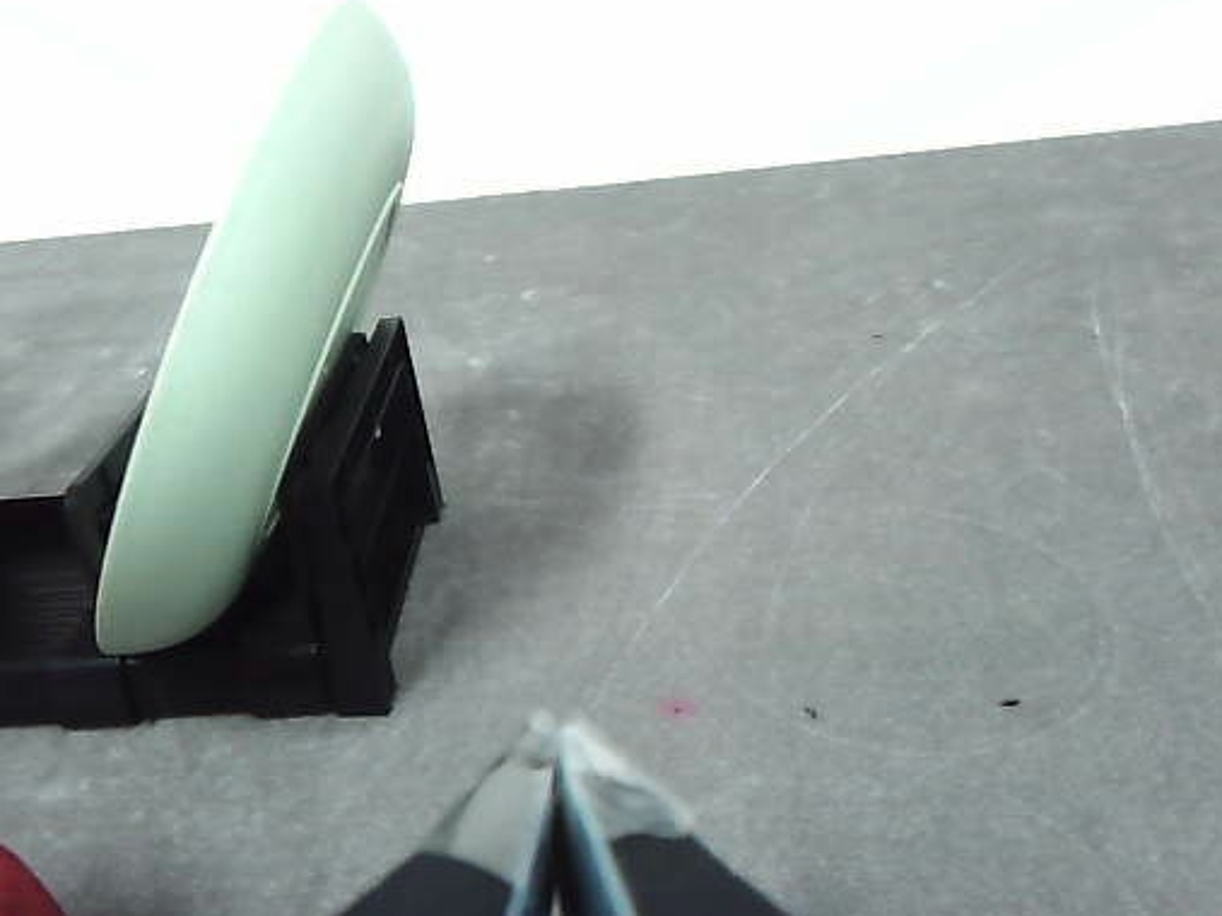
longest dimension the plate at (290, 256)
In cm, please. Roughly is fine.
17
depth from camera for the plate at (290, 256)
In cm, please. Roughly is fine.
24
